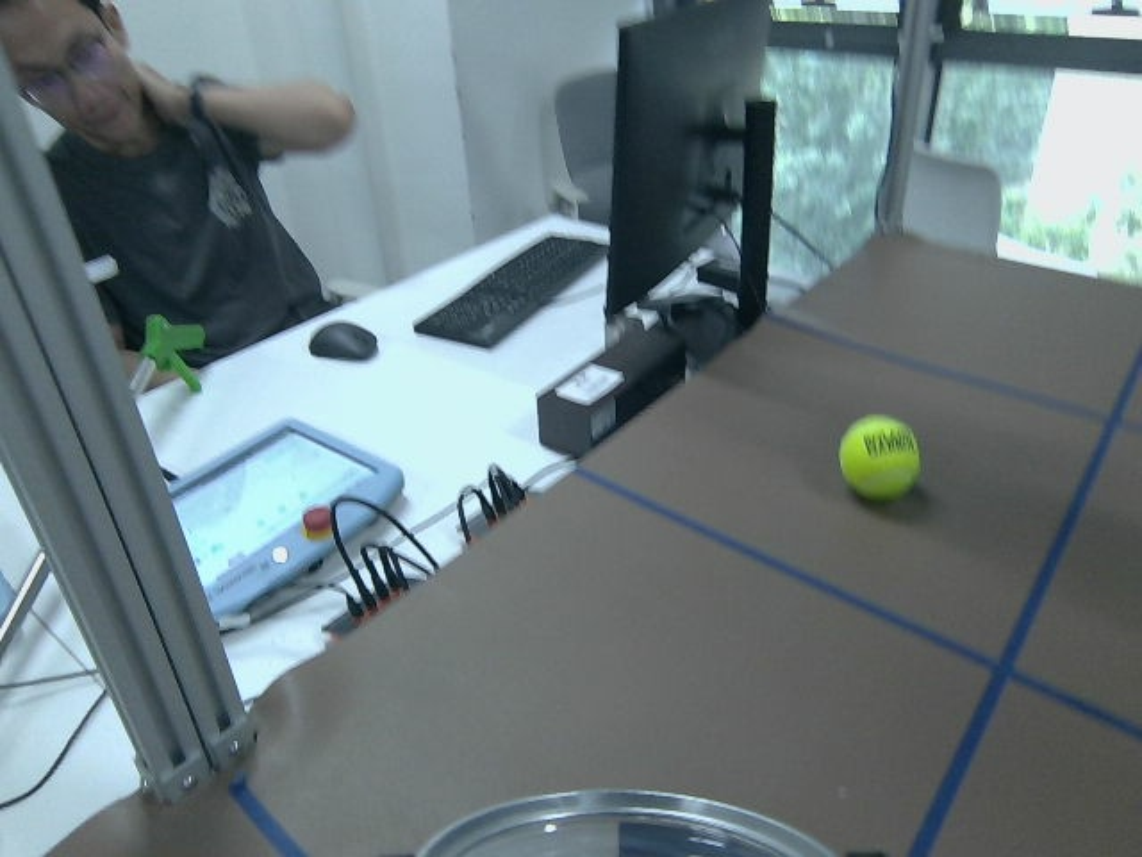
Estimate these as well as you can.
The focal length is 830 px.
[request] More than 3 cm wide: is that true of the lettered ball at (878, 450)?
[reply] Yes.
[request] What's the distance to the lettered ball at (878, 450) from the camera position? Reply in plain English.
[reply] The distance from the camera to the lettered ball at (878, 450) is 72.2 cm.
